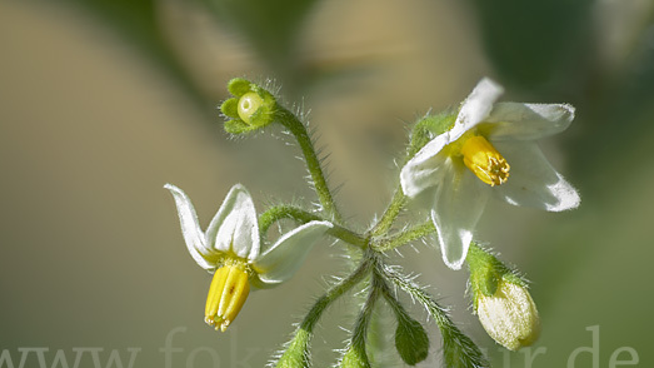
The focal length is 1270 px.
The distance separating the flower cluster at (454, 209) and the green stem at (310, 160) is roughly 0.3 inches.
